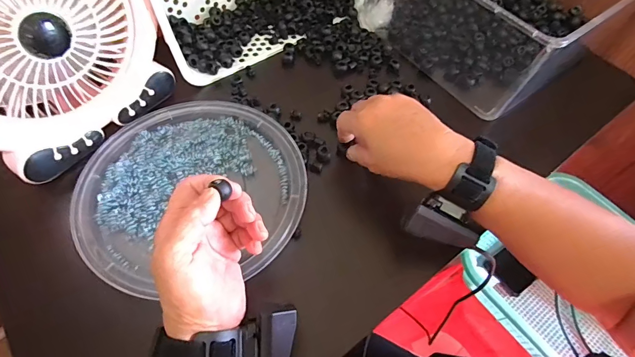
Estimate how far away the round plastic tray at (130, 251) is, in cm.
40.7
